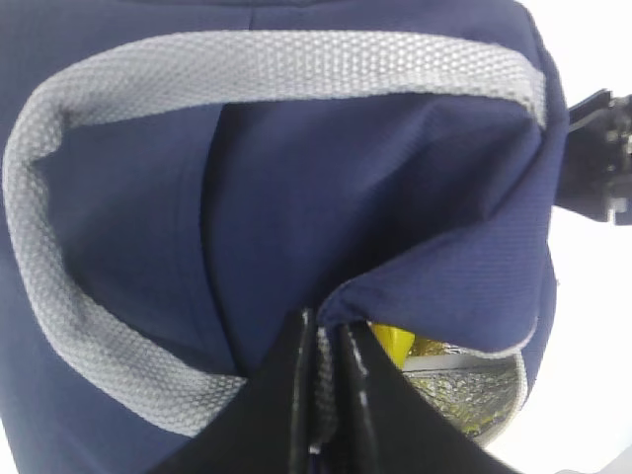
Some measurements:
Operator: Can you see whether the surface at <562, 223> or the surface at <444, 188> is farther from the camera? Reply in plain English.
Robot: The surface at <562, 223> lies farther out.
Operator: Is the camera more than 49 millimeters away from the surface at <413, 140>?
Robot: Yes.
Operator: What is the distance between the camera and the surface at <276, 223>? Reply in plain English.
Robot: Somewhere near 124 millimeters.
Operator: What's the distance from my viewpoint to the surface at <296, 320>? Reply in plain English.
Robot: It's about 109 millimeters away.
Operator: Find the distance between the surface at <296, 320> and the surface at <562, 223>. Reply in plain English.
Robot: Just about 463 millimeters.
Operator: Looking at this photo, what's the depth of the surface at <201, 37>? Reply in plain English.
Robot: It's 114 millimeters away.
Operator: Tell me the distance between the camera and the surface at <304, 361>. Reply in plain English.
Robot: It's 92 millimeters away.
